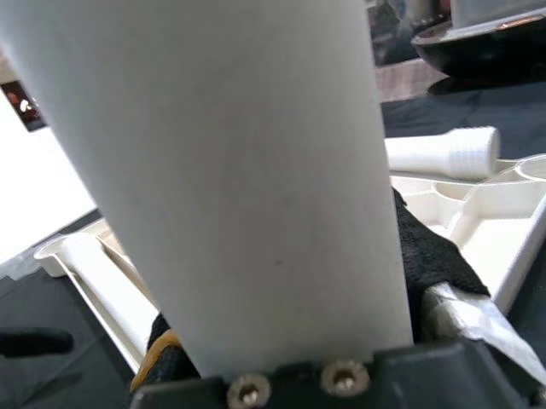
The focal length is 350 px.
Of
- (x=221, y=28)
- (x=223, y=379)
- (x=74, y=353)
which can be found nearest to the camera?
(x=221, y=28)

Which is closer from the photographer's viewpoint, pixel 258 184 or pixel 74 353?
pixel 258 184

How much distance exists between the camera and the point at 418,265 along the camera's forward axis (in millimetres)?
65

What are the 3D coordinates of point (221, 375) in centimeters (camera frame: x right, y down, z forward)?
(-1.0, 3.4, 6.6)

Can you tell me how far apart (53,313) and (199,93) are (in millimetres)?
367

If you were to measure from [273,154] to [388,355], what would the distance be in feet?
0.137

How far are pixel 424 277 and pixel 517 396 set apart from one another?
2.2cm

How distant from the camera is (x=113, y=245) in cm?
38.6

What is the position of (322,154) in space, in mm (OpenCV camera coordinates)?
(7, -7, 50)

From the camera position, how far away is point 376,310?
63mm

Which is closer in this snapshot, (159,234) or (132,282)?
(159,234)

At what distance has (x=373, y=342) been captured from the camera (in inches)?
2.57

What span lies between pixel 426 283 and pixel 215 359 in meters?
0.042

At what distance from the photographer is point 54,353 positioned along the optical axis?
0.266m

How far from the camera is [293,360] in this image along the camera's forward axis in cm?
6.3

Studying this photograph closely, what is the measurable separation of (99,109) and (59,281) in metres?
0.413

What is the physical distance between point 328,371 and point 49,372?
0.913 ft

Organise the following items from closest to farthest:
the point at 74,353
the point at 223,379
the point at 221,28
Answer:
the point at 221,28
the point at 223,379
the point at 74,353

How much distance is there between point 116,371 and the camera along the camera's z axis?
0.810 feet

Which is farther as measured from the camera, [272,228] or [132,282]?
[132,282]

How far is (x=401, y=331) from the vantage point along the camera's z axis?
0.067m

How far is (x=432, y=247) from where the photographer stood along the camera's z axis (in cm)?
6.9

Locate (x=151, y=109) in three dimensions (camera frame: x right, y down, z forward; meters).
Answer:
(-0.015, -0.012, 0.044)
